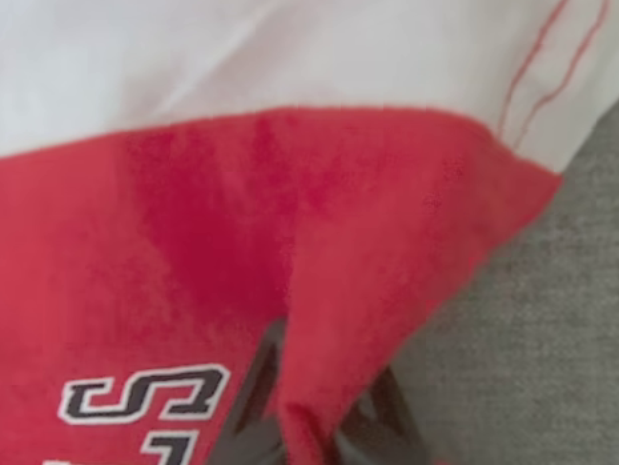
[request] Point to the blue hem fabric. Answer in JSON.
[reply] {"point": null}
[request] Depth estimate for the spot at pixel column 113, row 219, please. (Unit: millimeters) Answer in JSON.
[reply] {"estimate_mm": 97}
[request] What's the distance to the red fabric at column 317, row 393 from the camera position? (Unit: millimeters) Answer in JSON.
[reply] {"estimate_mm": 82}
